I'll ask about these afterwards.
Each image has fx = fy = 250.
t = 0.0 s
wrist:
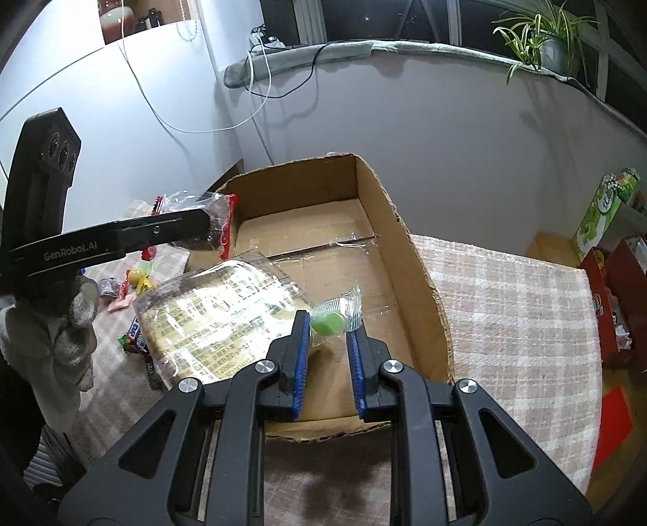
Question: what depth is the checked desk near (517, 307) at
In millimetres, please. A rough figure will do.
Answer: 173

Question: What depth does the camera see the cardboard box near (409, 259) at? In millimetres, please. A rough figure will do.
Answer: 166

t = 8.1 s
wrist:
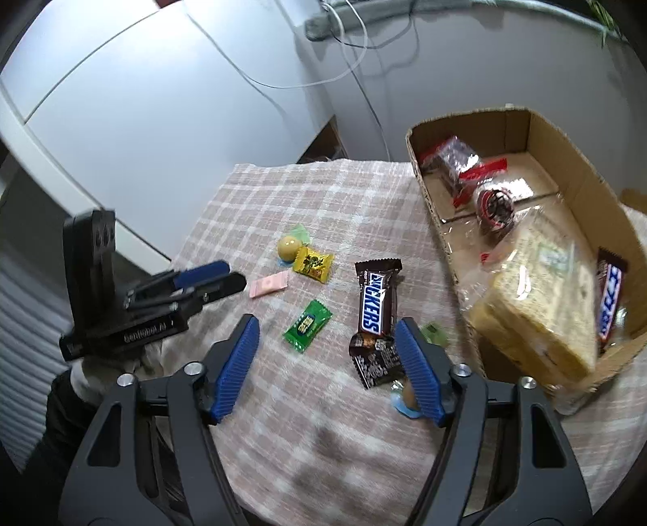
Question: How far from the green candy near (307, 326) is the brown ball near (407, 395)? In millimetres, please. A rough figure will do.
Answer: 102

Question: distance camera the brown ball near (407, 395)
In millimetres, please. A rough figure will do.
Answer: 145

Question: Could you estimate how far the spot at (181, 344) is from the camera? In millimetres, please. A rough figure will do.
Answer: 263

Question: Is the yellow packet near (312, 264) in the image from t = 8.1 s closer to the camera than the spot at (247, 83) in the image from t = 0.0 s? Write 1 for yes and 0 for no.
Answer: 1

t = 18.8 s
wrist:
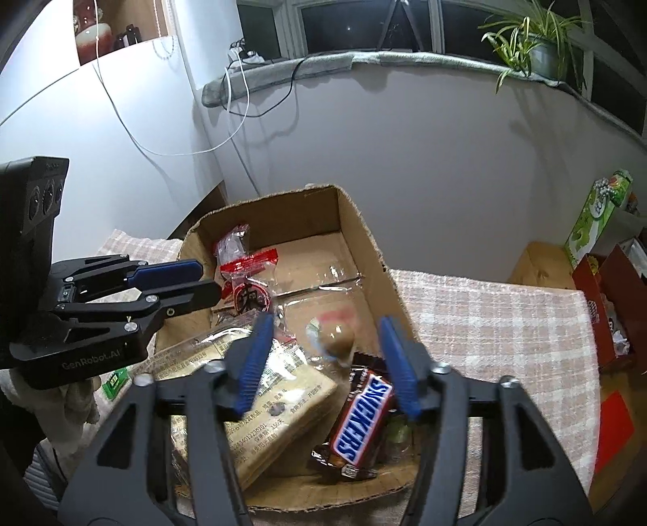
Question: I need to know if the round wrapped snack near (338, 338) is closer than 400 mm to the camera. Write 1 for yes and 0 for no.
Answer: 1

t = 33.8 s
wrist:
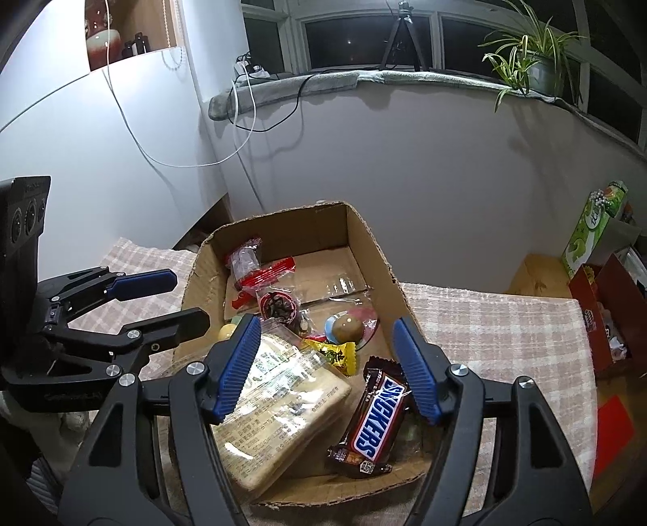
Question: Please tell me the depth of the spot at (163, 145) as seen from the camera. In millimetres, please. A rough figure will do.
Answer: 474

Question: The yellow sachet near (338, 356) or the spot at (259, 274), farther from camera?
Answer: spot at (259, 274)

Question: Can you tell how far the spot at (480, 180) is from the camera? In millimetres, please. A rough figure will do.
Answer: 474

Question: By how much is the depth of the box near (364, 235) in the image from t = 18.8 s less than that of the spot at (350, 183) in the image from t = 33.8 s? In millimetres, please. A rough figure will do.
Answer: 405

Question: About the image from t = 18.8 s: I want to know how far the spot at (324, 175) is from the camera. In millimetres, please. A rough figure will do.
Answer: 610

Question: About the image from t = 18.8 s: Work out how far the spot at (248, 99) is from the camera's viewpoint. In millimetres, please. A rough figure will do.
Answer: 479

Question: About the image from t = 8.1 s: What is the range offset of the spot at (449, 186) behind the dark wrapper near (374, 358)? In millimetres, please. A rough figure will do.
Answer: 41

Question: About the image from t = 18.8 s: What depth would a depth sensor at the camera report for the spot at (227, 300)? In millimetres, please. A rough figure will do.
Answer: 226

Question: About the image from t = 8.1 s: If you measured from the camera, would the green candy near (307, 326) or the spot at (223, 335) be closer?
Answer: green candy near (307, 326)

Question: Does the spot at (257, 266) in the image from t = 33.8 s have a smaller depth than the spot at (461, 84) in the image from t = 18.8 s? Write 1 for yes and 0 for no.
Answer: 1

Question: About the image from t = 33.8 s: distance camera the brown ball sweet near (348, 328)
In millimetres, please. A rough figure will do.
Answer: 200

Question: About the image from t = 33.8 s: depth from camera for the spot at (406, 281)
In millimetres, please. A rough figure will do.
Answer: 751

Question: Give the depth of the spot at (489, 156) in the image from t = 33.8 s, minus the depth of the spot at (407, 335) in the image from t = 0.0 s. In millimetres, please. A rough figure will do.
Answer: 258

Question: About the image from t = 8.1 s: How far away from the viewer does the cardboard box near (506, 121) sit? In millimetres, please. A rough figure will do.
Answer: 186

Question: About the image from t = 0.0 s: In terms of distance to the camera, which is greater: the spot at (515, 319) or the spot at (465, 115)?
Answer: spot at (465, 115)

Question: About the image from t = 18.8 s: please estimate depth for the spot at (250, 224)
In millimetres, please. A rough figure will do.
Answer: 259

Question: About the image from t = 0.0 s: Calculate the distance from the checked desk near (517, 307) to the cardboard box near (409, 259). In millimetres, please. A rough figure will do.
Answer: 124

